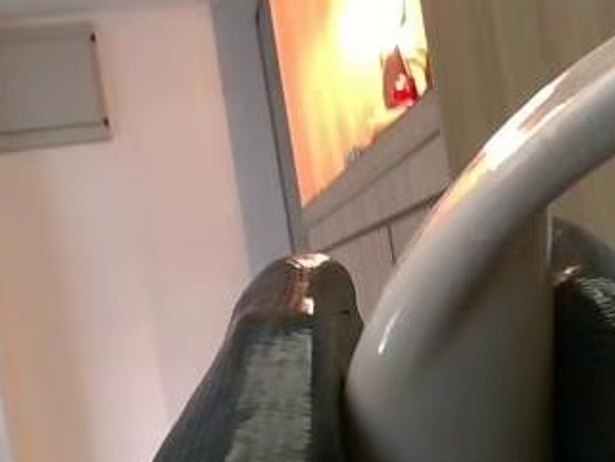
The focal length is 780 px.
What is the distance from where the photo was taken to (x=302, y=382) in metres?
0.062

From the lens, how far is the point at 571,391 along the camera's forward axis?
2.55 inches

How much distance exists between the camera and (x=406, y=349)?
6.3 centimetres

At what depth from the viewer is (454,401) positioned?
64mm

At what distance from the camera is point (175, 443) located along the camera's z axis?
6.0cm

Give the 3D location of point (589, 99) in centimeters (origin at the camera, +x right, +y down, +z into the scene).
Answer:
(2.2, -1.0, 6.0)

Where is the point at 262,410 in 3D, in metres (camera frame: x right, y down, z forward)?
(-0.003, 0.014, 0.059)

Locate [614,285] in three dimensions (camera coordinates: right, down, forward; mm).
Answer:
(28, 5, 70)

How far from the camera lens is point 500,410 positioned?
0.065 meters

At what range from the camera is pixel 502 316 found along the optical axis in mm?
64

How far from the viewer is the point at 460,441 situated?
0.065m

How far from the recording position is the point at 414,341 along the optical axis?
6.3cm
